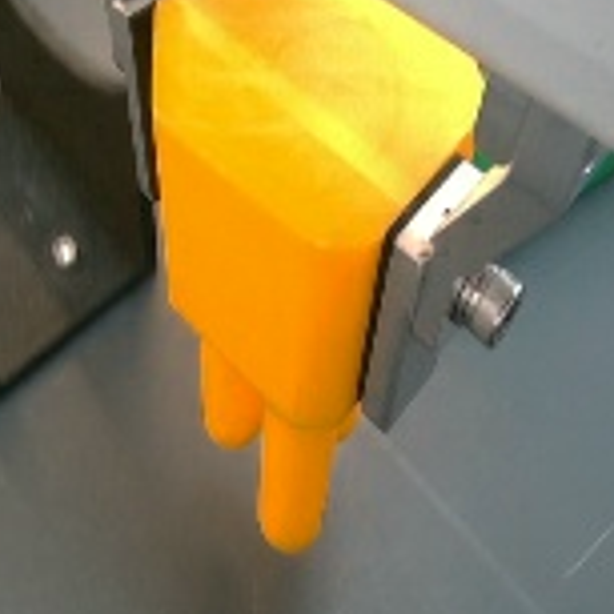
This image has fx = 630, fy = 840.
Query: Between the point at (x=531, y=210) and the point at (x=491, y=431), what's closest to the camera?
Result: point at (x=531, y=210)
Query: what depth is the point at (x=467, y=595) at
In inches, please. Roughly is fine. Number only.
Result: 9
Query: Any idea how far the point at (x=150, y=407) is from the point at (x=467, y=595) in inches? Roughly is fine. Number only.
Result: 5
